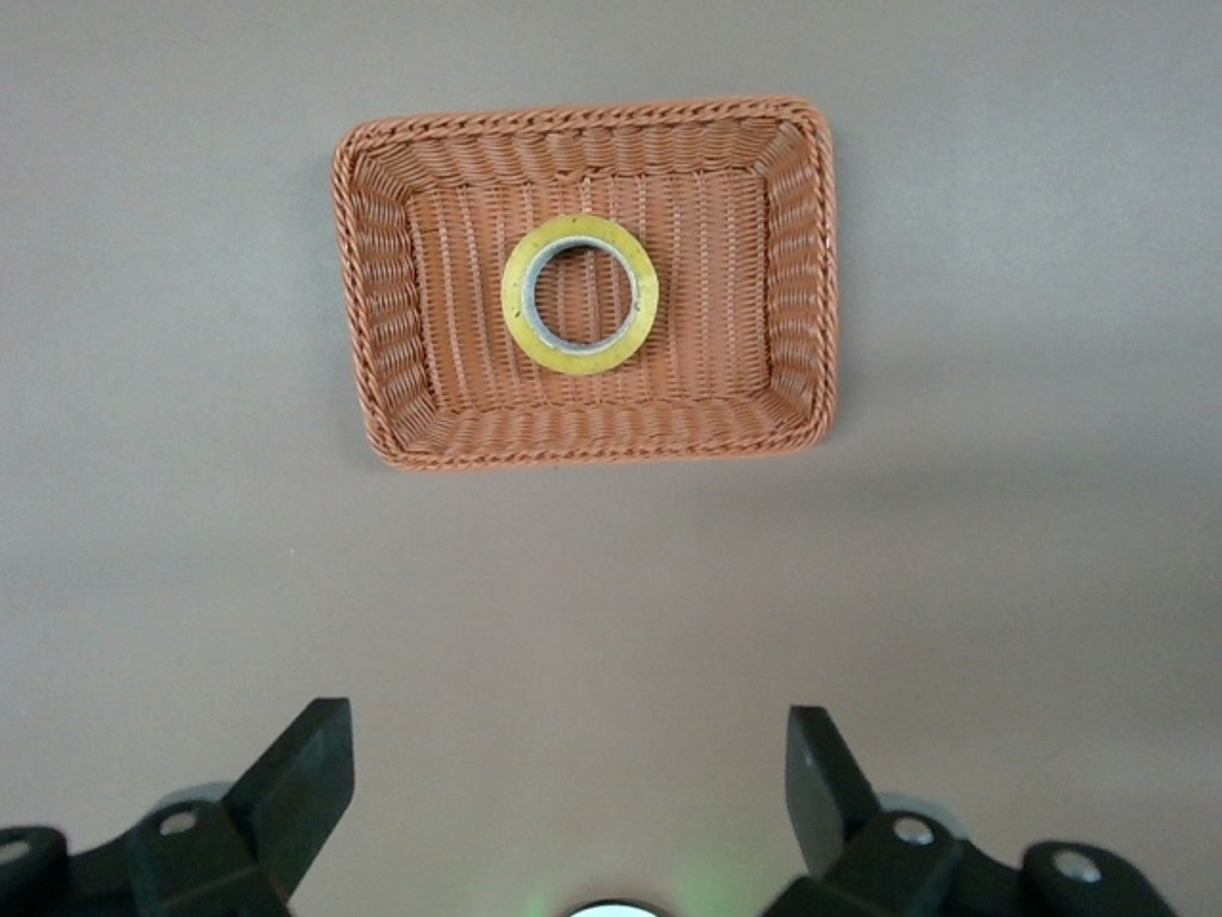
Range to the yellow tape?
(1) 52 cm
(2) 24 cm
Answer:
1
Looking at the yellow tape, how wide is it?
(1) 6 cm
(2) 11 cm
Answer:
2
